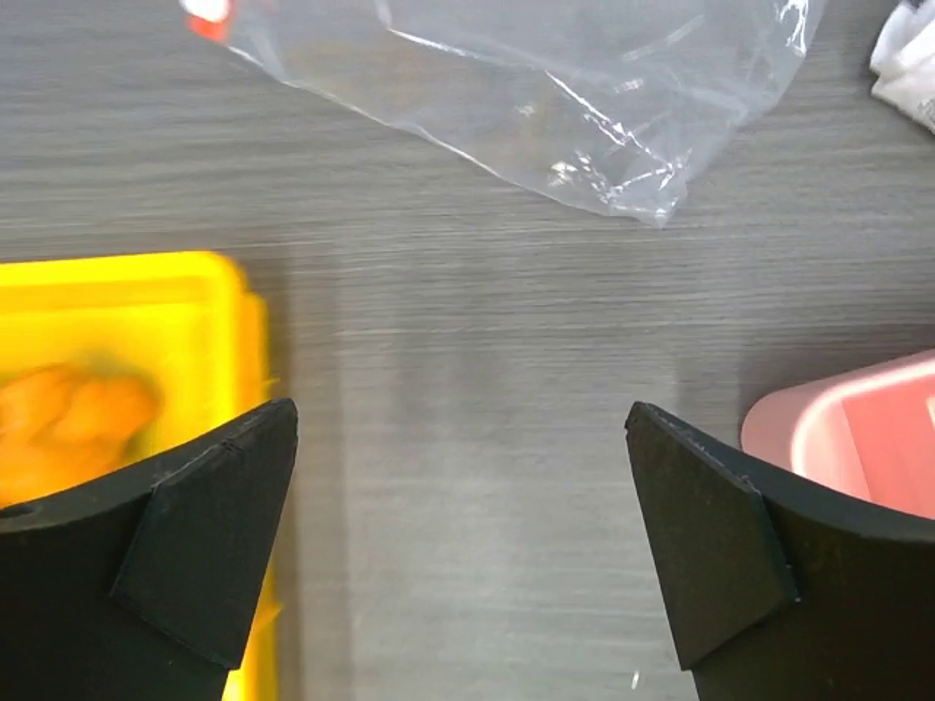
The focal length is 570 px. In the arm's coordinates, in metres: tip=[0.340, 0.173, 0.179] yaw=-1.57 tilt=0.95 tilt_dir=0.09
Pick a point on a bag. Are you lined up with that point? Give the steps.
Bag: at (585, 88)
Where the gripper would land if lowered vertically: (503, 403)
Gap right in the image ≈ 0.046 m
Gap up in the image ≈ 0.173 m
Image right, in the arm's axes = (cos(yaw), sin(yaw)) = (cos(-1.57), sin(-1.57)) = (0.001, -1.000)
Image up, in the arm's axes = (-sin(yaw), cos(yaw)) = (1.000, 0.001)
Move = gap right * image right + gap up * image up = 0.046 * (0.001, -1.000) + 0.173 * (1.000, 0.001) = (0.173, -0.046) m
New position = tip + move = (0.340, 0.173) + (0.173, -0.046) = (0.513, 0.127) m
Distance to move = sqrt(0.173^2 + (-0.046)^2) = 0.179 m
Lined up (within 0.02 m)? 0.179 >= 0.02, so no
